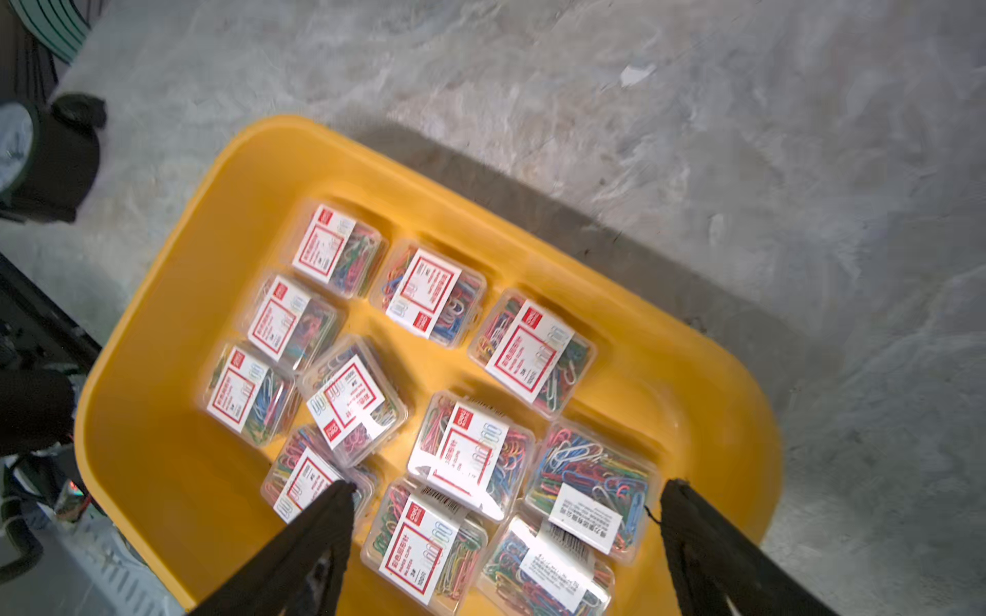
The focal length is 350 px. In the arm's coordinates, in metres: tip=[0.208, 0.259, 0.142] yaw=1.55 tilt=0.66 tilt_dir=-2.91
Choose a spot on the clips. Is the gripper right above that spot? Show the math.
Clips: at (470, 454)
Going straight down, the gripper lands at: (541, 424)
Gap right in the image ≈ -0.041 m
Gap up in the image ≈ -0.014 m
Image right, in the arm's axes = (cos(yaw), sin(yaw)) = (cos(1.55), sin(1.55)) = (0.021, 1.000)
Image up, in the arm's axes = (-sin(yaw), cos(yaw)) = (-1.000, 0.021)
Move = gap right × image right + gap up × image up = -0.041 × (0.021, 1.000) + (-0.014) × (-1.000, 0.021) = (0.013, -0.041) m
New position = tip + move = (0.208, 0.259) + (0.013, -0.041) = (0.221, 0.218) m
Distance to move = √(0.013² + (-0.041)²) = 0.043 m
Lined up (within 0.02 m)? 0.043 ≥ 0.02, so no
